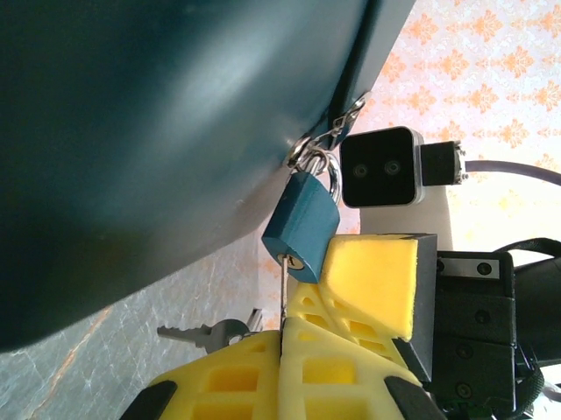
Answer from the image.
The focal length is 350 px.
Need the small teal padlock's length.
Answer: 3.7 centimetres.
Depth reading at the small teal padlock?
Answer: 9.6 centimetres.
